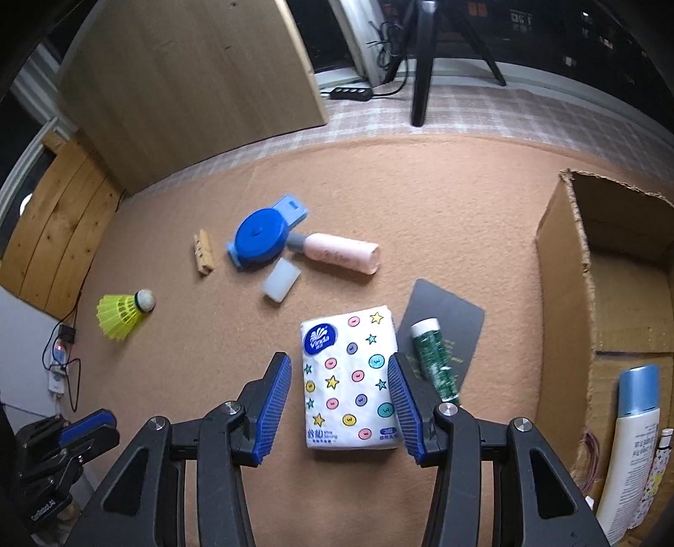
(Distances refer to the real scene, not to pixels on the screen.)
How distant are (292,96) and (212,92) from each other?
4.92 inches

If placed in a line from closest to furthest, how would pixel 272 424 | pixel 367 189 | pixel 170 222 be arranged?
pixel 272 424
pixel 367 189
pixel 170 222

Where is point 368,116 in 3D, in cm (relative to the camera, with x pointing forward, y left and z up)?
(26.8, -3.7, 21.8)

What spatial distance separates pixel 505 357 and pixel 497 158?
7.01 inches

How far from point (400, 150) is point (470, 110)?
0.126m

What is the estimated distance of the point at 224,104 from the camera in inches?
10.73

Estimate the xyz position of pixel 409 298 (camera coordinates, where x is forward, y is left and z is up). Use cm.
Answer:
(16.8, -4.7, -0.5)

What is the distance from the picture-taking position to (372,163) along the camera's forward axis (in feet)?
0.741

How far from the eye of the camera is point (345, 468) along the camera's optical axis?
0.453 ft

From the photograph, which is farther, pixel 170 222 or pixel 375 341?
pixel 170 222

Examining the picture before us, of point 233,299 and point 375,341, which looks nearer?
point 375,341

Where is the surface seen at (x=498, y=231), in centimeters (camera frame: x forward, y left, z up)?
(16.3, -11.8, 4.4)

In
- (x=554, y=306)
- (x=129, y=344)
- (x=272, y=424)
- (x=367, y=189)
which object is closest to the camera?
(x=272, y=424)

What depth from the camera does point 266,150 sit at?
1.004 feet

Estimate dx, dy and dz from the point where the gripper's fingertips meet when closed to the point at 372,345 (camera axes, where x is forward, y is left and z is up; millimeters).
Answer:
(2, -16, 9)

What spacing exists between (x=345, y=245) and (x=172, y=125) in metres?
0.401

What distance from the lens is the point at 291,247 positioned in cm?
20.3

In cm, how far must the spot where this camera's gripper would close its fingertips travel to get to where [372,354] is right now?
1.7

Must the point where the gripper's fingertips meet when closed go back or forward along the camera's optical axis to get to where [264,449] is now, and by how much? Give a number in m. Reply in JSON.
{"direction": "back", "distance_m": 0.058}

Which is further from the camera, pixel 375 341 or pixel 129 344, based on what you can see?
pixel 129 344

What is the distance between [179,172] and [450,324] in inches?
20.37

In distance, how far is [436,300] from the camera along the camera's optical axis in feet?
0.527

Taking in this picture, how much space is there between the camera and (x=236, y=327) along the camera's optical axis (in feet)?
0.672

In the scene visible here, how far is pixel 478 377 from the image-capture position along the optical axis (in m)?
0.135

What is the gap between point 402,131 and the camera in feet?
0.777

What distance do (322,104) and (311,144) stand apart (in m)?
0.064

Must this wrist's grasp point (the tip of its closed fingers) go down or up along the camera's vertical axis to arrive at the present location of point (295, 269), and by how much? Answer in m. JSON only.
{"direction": "up", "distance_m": 0.053}
